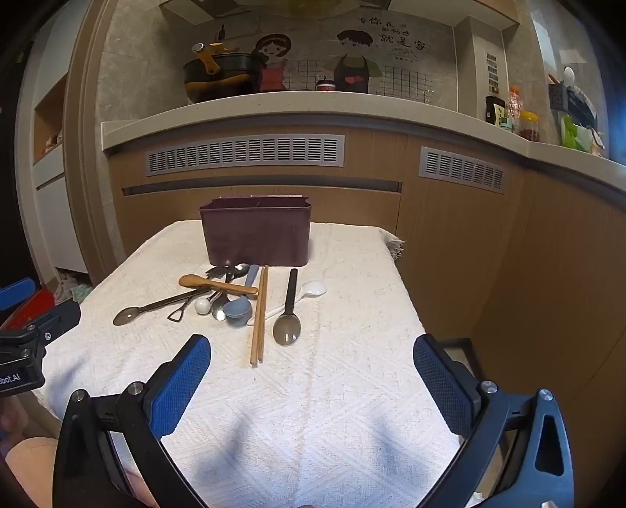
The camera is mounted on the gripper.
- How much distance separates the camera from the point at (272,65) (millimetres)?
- about 841 mm
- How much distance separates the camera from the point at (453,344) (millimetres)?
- about 808 mm
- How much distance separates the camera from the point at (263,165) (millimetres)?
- about 564 mm
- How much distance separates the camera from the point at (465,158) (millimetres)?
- about 493 mm
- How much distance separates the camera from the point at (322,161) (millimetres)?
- about 547 mm
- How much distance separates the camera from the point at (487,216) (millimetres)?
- about 553 mm
